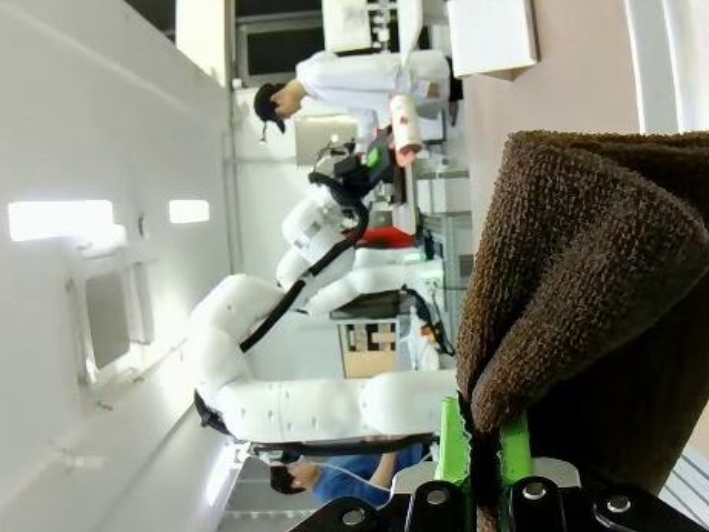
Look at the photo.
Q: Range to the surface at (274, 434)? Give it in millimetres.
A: 901 millimetres.
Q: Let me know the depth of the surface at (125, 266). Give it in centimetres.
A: 337.9 centimetres.
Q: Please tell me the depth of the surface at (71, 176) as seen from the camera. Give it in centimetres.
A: 274.0 centimetres.
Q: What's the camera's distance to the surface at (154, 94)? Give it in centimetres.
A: 397.0 centimetres.
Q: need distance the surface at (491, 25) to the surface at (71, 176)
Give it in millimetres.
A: 2698 millimetres.
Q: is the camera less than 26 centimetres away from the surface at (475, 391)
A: Yes.
